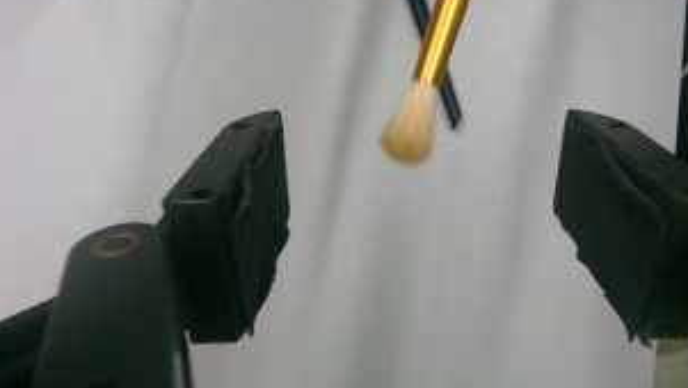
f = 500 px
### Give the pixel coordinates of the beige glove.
beige glove not visible

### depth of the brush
10.0cm

